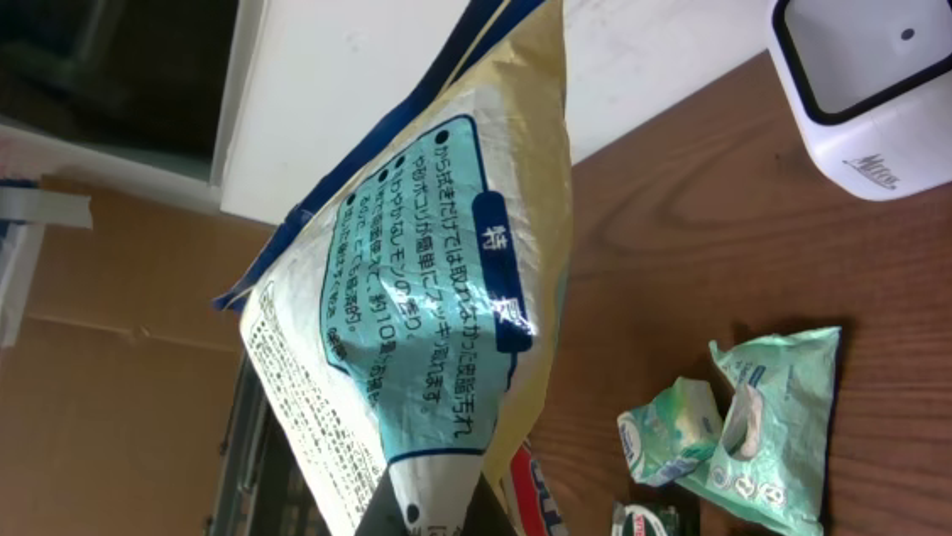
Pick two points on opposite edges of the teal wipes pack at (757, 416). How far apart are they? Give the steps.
Actual size ~ 11.0 cm
Edges: (749, 519), (765, 337)
Size in the image = sqrt((765 - 749)**2 + (519 - 337)**2) = 183 px
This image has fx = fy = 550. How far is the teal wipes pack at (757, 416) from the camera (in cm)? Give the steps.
Distance from the camera = focal length * actual size / size in the image = 550 * 11.0 / 183 = 33.1 cm
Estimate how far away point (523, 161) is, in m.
0.10
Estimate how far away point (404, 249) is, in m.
0.10
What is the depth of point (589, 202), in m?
0.58
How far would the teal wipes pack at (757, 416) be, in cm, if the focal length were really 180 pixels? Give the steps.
Distance from the camera = focal length * actual size / size in the image = 180 * 11.0 / 183 = 10.8 cm
